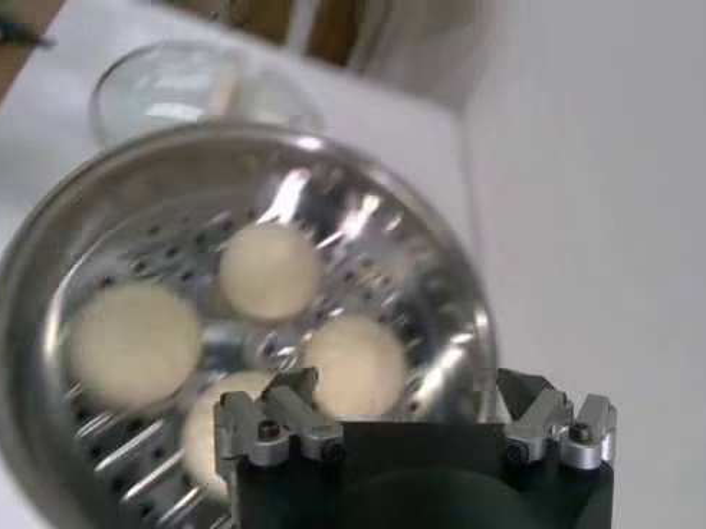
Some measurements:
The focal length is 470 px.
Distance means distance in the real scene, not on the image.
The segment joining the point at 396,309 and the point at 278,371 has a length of 112 millimetres.
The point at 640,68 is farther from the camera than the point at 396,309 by 67 millimetres.
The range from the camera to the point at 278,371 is 342 millimetres.
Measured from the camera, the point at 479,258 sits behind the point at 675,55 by 245 millimetres.
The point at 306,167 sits 386 millimetres from the camera.
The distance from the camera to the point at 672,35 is 433 millimetres.
